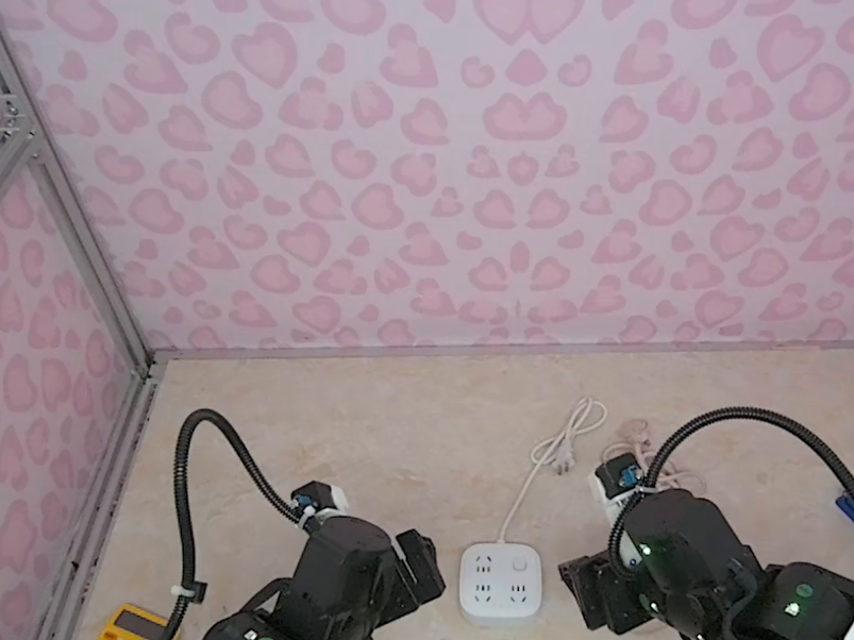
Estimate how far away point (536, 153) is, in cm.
102.3
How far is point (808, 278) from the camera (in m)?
1.175
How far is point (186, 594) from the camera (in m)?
0.640
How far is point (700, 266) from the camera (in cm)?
115.5
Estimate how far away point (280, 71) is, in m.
0.934
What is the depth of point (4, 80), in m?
0.901
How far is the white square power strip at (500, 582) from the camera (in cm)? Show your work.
Edge pixels: (500, 539), (500, 624)
Real size ≈ 10.3 cm
Size in pixels = 624 − 539 = 85 px
Focal length ≈ 800 px
Distance = focal length × real size ÷ size in pixels = 800 × 10.3 ÷ 85 = 96.9 cm
